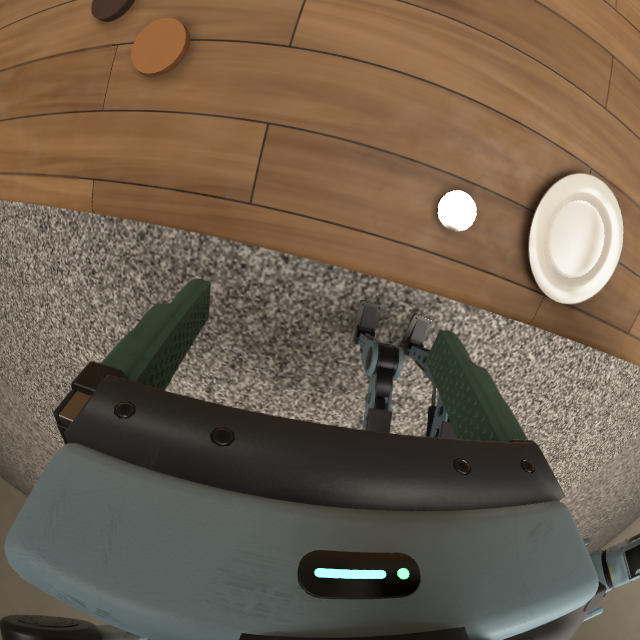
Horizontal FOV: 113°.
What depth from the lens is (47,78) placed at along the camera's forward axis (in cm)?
24.6

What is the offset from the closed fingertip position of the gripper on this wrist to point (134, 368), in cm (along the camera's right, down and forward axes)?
(-5.6, 1.2, -7.0)

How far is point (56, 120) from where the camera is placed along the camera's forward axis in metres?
0.278

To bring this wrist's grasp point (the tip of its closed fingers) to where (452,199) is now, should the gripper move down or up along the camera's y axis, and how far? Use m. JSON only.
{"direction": "up", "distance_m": 0.128}

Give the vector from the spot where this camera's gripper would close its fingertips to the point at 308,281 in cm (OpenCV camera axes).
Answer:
(-4.8, -15.2, 111.4)

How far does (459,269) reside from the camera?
1.139 feet

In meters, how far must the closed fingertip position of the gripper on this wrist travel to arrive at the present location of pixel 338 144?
0.231

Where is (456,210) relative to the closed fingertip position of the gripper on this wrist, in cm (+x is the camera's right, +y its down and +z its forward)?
(14.2, -11.8, 15.8)

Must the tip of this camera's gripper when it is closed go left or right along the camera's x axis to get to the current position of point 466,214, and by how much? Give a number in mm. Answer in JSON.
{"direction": "right", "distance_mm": 154}

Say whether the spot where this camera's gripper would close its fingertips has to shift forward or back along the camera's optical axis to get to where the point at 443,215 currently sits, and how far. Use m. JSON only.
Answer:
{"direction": "forward", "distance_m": 0.162}

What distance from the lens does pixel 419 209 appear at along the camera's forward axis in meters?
0.321

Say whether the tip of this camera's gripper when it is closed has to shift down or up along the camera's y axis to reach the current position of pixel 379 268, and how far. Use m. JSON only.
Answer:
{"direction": "up", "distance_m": 0.059}

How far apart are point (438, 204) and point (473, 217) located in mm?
42

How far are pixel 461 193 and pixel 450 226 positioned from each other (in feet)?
0.125

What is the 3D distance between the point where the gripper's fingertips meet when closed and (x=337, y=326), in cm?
119.6

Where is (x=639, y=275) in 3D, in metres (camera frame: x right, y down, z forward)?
(0.485, -0.068, 0.320)

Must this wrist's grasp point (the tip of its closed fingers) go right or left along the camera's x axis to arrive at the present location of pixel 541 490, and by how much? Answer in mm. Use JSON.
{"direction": "right", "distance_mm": 49}

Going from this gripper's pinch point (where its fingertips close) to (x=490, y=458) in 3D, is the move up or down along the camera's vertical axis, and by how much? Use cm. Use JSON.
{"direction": "down", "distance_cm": 3.1}

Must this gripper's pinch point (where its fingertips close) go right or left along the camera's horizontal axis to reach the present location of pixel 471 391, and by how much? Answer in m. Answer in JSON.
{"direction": "right", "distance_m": 0.056}

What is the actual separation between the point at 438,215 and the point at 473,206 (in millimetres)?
42
